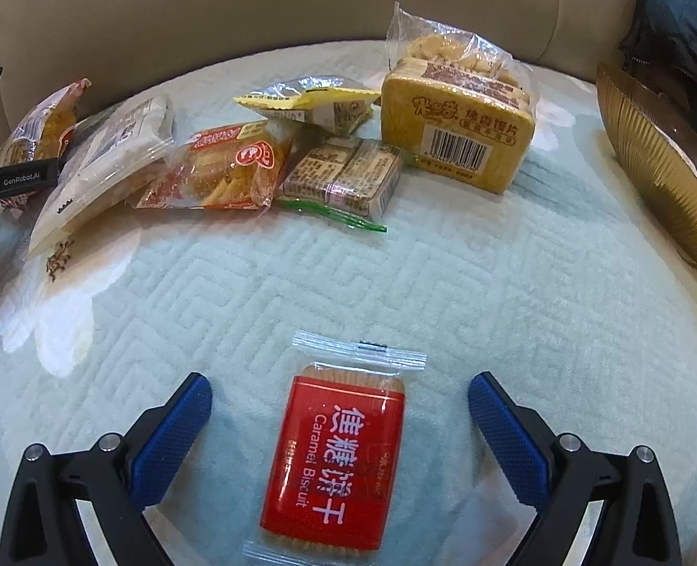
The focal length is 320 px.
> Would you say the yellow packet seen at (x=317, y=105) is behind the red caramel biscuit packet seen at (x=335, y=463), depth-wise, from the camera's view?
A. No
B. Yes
B
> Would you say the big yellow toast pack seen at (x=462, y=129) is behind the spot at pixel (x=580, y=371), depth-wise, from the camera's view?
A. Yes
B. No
A
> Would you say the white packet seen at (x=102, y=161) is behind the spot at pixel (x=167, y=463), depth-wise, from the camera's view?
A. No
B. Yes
B
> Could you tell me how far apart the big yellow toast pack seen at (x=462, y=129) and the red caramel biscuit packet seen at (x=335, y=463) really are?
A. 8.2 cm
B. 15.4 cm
B
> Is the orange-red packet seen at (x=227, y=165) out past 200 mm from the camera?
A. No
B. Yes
A
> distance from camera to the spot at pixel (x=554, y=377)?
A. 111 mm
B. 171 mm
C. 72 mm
A
